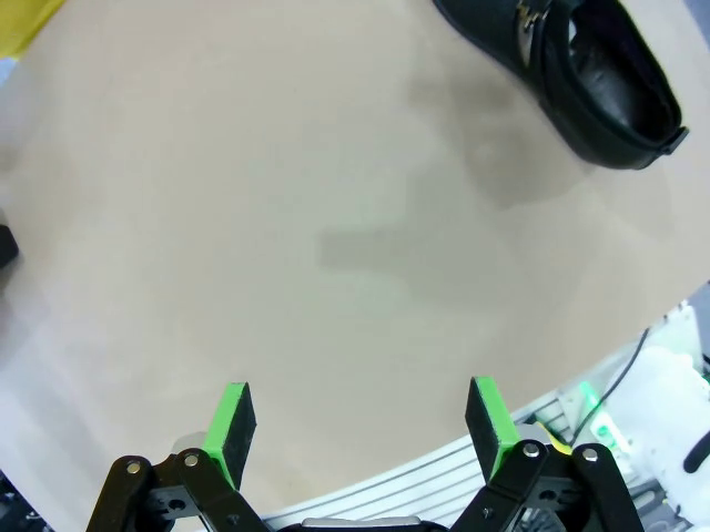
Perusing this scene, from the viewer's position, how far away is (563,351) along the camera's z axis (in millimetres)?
323

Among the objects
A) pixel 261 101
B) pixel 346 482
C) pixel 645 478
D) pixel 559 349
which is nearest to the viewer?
pixel 261 101

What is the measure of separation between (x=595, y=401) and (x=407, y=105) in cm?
45.2

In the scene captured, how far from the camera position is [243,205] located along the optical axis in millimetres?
312

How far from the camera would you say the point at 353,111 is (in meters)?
0.286

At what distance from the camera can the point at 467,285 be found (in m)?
0.314

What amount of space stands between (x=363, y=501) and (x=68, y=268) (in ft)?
1.693

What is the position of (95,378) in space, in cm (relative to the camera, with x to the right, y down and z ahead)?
(-29.1, 11.8, 37.7)

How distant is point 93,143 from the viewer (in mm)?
307

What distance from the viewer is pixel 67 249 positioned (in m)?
0.338

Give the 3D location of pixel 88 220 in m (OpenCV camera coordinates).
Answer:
(-0.258, -0.052, 0.328)

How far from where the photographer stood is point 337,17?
26.6cm

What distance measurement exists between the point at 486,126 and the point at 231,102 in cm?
20.0

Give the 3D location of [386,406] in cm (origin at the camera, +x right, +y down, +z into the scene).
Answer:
(2.9, 12.0, 35.0)

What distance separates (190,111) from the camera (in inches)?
11.61

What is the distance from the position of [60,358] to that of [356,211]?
0.384 meters

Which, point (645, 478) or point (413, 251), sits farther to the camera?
point (645, 478)

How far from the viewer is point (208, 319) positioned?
343 millimetres

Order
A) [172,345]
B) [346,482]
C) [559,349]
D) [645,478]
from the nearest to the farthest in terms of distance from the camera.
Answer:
[559,349], [172,345], [346,482], [645,478]

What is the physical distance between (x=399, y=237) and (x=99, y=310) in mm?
306

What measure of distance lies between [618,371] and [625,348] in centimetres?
3.2

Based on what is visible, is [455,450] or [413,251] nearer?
[413,251]

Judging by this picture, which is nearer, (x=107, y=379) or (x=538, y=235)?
(x=538, y=235)
